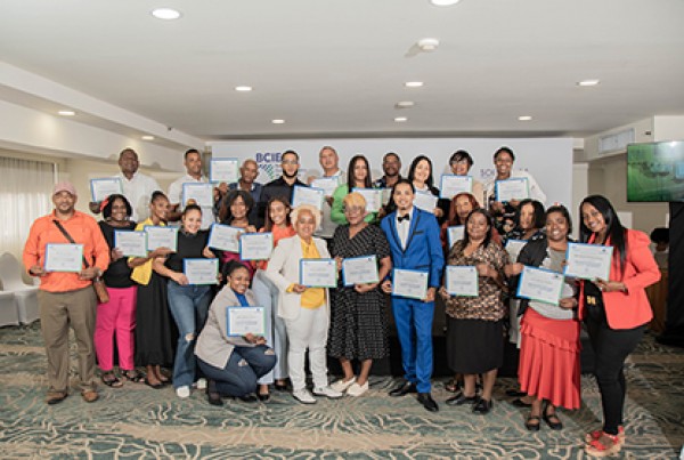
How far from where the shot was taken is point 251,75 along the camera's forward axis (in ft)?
15.5

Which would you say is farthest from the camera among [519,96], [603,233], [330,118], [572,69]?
[330,118]

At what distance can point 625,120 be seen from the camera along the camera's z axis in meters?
7.16

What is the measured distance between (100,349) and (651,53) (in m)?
4.94

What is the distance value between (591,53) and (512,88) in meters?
1.24

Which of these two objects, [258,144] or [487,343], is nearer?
[487,343]

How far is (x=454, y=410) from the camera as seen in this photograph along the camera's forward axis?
3859 millimetres

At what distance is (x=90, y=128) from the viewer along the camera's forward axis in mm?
6664

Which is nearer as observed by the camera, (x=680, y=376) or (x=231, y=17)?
(x=231, y=17)

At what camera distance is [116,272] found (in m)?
4.26

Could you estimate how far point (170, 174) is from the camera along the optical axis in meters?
9.85

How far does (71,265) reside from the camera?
148 inches

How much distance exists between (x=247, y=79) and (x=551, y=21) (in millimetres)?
2650

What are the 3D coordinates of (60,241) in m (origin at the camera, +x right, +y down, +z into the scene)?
(-2.04, 0.08, 3.85)

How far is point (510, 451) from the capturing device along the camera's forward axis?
10.6ft

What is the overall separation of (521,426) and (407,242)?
147 cm

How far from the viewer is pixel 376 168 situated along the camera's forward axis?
7973mm

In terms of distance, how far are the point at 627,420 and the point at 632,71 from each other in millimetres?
2881

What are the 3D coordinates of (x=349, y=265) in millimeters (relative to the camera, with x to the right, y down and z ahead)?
(54, 258, 3879)

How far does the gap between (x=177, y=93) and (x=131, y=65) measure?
41.8 inches

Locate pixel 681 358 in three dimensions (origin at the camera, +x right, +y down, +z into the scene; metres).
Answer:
(3.38, 1.28, 5.30)

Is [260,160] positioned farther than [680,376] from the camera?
Yes

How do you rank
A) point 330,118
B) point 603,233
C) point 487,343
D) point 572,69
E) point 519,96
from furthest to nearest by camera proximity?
1. point 330,118
2. point 519,96
3. point 572,69
4. point 487,343
5. point 603,233
